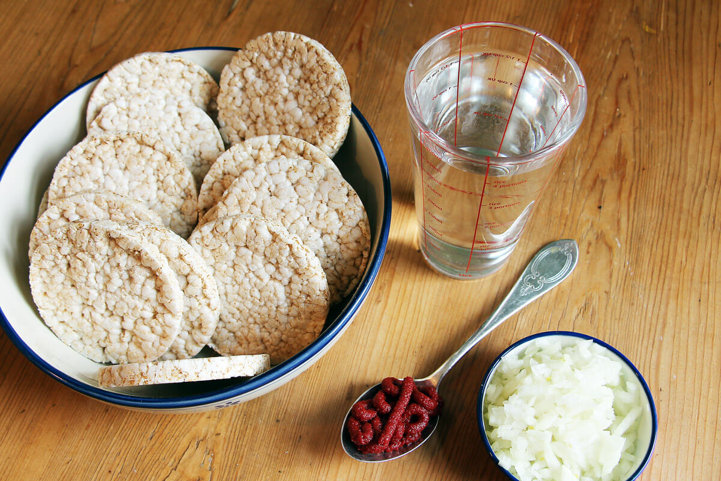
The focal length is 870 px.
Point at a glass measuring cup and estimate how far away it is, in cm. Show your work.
Pixel: (486, 139)
Edge pixels: (455, 278), (512, 24)
Size in the image = √((512 - 455)² + (278 - 24)²) = 260 px
Actual size ≈ 13.2 cm
Depth = focal length × actual size / size in the image = 870 × 13.2 / 260 = 44.2 cm
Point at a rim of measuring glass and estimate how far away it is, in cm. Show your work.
Pixel: (488, 159)
Edge pixels: (404, 88), (584, 108)
Size in the image = √((584 - 404)² + (108 - 88)²) = 181 px
Actual size ≈ 8.4 cm
Depth = focal length × actual size / size in the image = 870 × 8.4 / 181 = 40.4 cm
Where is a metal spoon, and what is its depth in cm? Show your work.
Pixel: (511, 304)
Edge pixels: (355, 458), (574, 242)
Size in the image = √((574 - 355)² + (458 - 242)²) = 308 px
Actual size ≈ 17.0 cm
Depth = focal length × actual size / size in the image = 870 × 17.0 / 308 = 48.0 cm
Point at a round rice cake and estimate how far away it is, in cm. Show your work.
Pixel: (182, 370)
Edge pixels: (97, 377), (269, 362)
Size in the image = √((269 - 97)² + (377 - 362)²) = 173 px
Actual size ≈ 7.9 cm
Depth = focal length × actual size / size in the image = 870 × 7.9 / 173 = 39.7 cm
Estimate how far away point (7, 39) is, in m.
0.57
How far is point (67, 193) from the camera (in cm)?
45.4
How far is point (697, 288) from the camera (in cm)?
48.0
